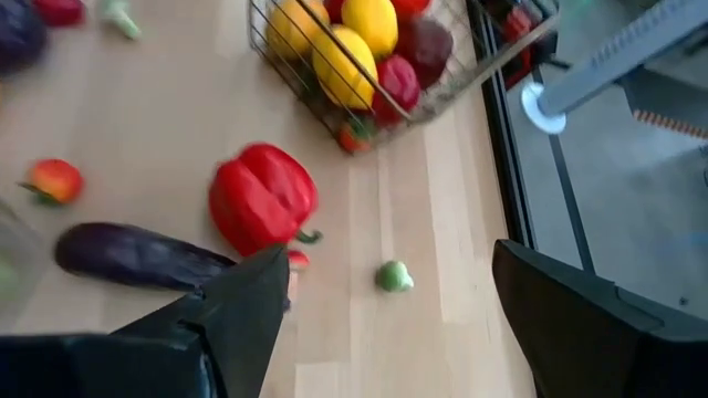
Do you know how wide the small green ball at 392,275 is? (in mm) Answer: 33 millimetres
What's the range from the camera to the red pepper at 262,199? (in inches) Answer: 10.0 inches
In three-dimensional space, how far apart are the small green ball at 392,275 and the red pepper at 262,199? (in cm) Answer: 13.7 centimetres
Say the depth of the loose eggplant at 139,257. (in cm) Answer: 24.1 centimetres
